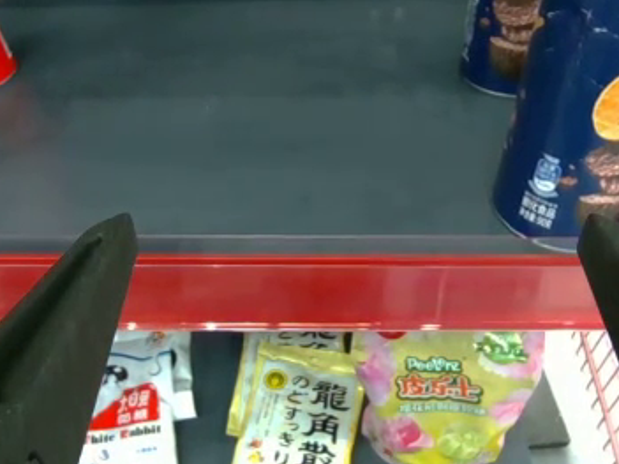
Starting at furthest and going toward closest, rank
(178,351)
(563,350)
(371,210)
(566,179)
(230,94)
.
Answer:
1. (563,350)
2. (178,351)
3. (230,94)
4. (371,210)
5. (566,179)

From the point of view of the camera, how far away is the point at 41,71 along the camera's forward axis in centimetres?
41.8

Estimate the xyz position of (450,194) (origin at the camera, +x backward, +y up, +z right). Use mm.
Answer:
(-295, 18, 72)

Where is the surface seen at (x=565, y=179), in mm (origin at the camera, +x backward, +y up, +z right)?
(-239, 22, 106)

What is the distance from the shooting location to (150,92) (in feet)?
1.275

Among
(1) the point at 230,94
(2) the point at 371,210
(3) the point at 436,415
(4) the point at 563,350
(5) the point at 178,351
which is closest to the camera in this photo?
(2) the point at 371,210

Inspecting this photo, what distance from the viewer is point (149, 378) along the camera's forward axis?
0.674 m

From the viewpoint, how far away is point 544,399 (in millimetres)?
1018

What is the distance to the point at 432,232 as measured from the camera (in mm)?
273

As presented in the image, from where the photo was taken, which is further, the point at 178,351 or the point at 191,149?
the point at 178,351

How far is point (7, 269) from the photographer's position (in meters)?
0.265

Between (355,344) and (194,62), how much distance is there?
0.973 feet

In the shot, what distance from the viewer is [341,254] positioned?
26.6 centimetres

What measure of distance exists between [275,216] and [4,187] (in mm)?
151

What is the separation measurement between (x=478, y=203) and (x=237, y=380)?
0.493 meters

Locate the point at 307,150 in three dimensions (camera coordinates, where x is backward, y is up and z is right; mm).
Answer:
(-330, 45, -1)

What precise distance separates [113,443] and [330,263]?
481 mm

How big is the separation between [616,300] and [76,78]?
0.389m

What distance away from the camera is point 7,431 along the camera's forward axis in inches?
2.79

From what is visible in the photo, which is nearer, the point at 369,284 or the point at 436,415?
the point at 369,284

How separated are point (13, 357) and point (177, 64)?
367 millimetres

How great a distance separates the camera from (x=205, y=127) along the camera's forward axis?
0.352 metres

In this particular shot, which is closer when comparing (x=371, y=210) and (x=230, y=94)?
(x=371, y=210)
